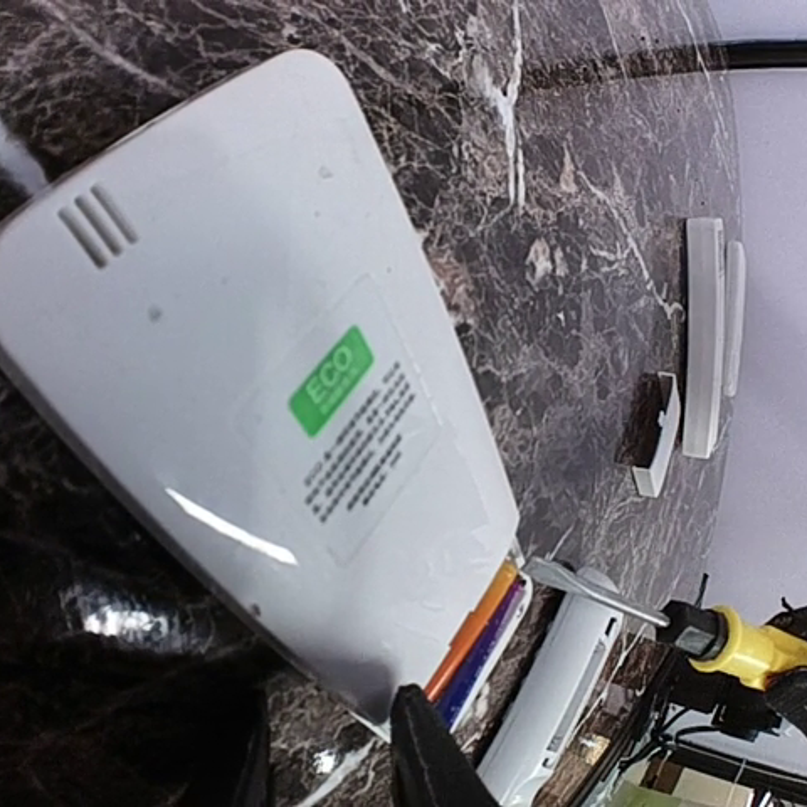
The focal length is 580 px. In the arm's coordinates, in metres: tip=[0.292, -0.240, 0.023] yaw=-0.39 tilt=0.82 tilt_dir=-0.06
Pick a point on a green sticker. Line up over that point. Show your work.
Green sticker: at (328, 385)
Going straight down, the gripper lands at: (292, 685)
Gap right in the image ≈ -0.008 m (measured in the arm's xy plane; from this camera angle, the point appears right of the landing spot)
Gap up in the image ≈ 0.058 m
Image right, in the arm's axes = (cos(yaw), sin(yaw)) = (cos(-0.39), sin(-0.39)) = (0.925, -0.380)
Image up, in the arm's axes = (-sin(yaw), cos(yaw)) = (0.380, 0.925)
Move = gap right × image right + gap up × image up = -0.008 × (0.925, -0.380) + 0.058 × (0.380, 0.925) = (0.015, 0.057) m
New position = tip + move = (0.292, -0.240) + (0.015, 0.057) = (0.307, -0.183) m
Distance to move = √(0.015² + 0.057²) = 0.059 m
Lined up to begin with (within 0.02 m)? 0.059 ≥ 0.02, so no
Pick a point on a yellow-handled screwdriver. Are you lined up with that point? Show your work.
Yellow-handled screwdriver: at (722, 643)
Going straight down, the gripper lands at: (292, 685)
Gap right in the image ≈ 0.090 m
Gap up in the image ≈ -0.016 m (measured in the arm's xy plane; from this camera angle, the point appears above the landing spot)
Image right, in the arm's axes = (cos(yaw), sin(yaw)) = (cos(-0.39), sin(-0.39)) = (0.925, -0.380)
Image up, in the arm's axes = (-sin(yaw), cos(yaw)) = (0.380, 0.925)
Move = gap right × image right + gap up × image up = 0.090 × (0.925, -0.380) + (-0.016) × (0.380, 0.925) = (0.077, -0.049) m
New position = tip + move = (0.292, -0.240) + (0.077, -0.049) = (0.369, -0.289) m
Distance to move = √(0.077² + (-0.049)²) = 0.091 m
Lined up (within 0.02 m)? 0.091 ≥ 0.02, so no
